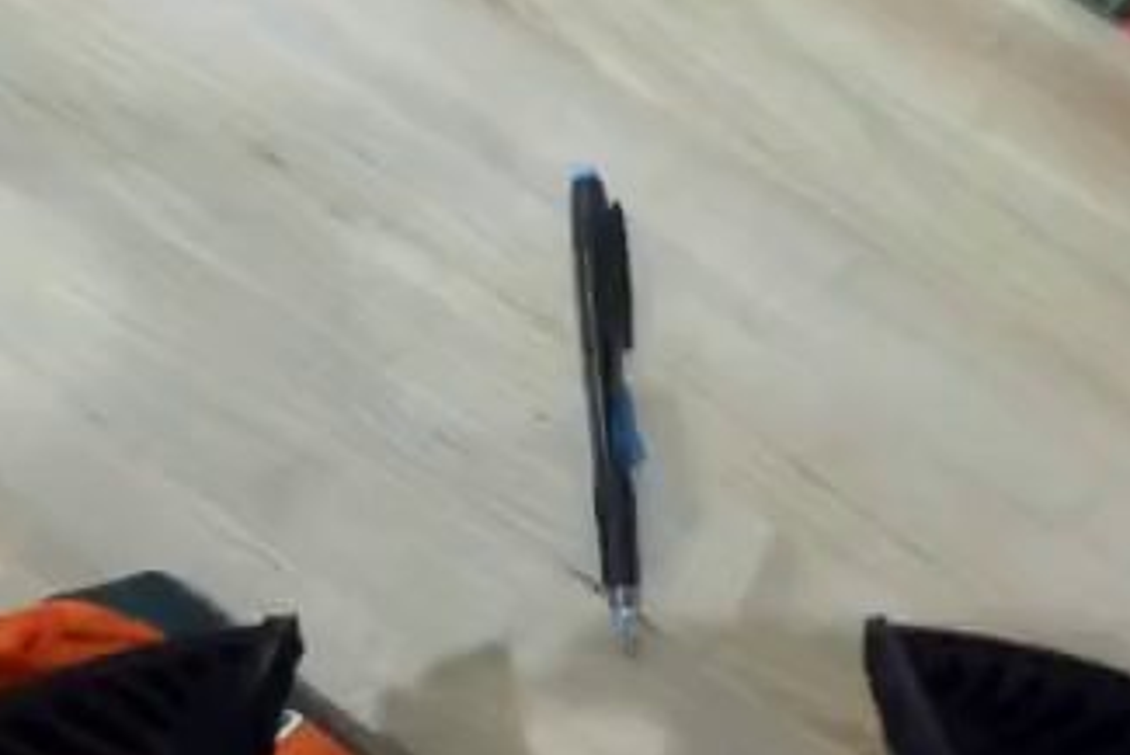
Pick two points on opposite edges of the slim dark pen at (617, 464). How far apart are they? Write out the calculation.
Real size ~ 14.6 cm
Edge pixels: (593, 171), (632, 646)
Size in the image = sqrt((632 - 593)**2 + (646 - 171)**2) = 477 px
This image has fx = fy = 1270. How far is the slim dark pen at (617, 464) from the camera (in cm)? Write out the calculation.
Depth = focal length * real size / size in the image = 1270 * 14.6 / 477 = 38.9 cm
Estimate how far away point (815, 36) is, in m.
0.405
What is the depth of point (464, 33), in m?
0.408
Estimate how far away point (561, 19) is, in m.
0.408
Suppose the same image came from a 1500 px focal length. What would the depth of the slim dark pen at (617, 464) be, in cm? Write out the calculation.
Depth = focal length * real size / size in the image = 1500 * 14.6 / 477 = 45.9 cm
